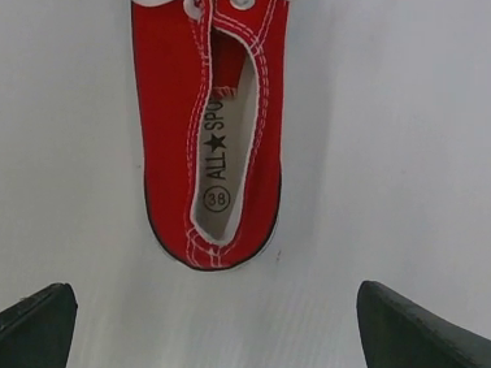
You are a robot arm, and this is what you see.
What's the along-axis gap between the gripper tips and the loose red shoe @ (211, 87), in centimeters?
12

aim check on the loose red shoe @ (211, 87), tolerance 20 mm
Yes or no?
yes

